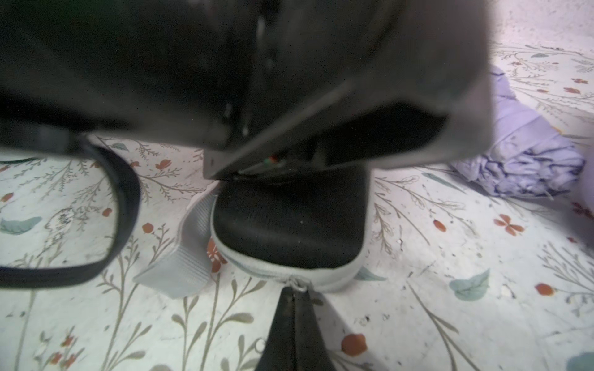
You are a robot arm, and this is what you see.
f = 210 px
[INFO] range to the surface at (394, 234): 0.126m.
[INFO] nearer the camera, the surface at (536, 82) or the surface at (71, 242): The surface at (71, 242).
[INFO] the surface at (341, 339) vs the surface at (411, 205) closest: The surface at (341, 339).
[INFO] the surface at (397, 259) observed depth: 0.116m.
